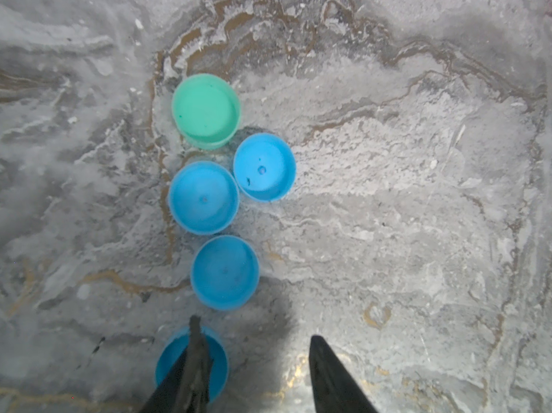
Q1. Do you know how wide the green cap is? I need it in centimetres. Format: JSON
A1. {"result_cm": 2.6}

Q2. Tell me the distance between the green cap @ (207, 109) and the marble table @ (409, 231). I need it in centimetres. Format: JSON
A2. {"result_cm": 11.0}

